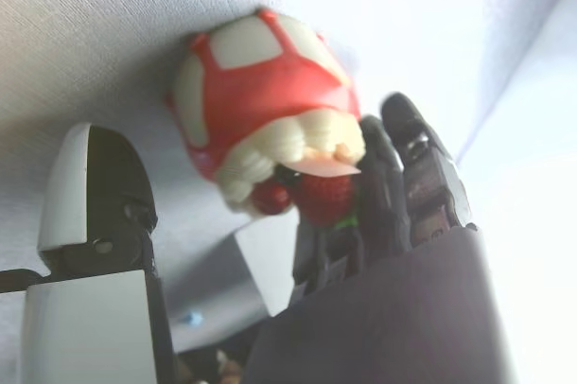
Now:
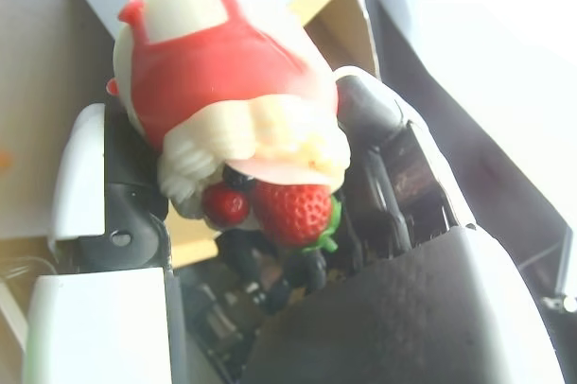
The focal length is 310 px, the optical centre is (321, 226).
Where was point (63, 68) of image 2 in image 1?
[178, 279]
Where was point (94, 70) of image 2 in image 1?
[201, 275]
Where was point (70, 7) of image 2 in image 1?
[217, 246]
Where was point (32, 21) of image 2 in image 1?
[180, 257]
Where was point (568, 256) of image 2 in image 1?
out of view
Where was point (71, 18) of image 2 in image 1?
[212, 251]
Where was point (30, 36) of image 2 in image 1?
[170, 265]
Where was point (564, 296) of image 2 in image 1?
out of view
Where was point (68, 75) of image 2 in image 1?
[178, 281]
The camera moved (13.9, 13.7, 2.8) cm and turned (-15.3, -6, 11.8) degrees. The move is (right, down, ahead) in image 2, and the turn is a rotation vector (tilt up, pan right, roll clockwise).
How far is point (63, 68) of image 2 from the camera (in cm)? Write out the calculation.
In image 1: (178, 279)
Lens distortion: small
Corrected for the turn = (178, 279) rotated by (15.3, 6, -11.8) degrees = (223, 219)
Shift in x = 223 − 63 = 160 px
Pixels from centre = 223 − 321 = -98 px
Depth = (focal length × move right − pixels from centre × move ahead) / shift = (310 × 13.9 − (-98) × 2.8) / 160 = (4309 − (-274.4)) / 160 = 4583.4 / 160 = 28.6 cm
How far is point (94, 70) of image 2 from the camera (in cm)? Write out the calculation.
In image 1: (201, 275)
Lens distortion: small
Corrected for the turn = (201, 275) rotated by (15.3, 6, -11.8) degrees = (242, 211)
Shift in x = 242 − 94 = 148 px
Pixels from centre = 242 − 321 = -79 px
Depth = (focal length × move right − pixels from centre × move ahead) / shift = (310 × 13.9 − (-79) × 2.8) / 148 = (4309 − (-221.2)) / 148 = 4530.2 / 148 = 30.6 cm
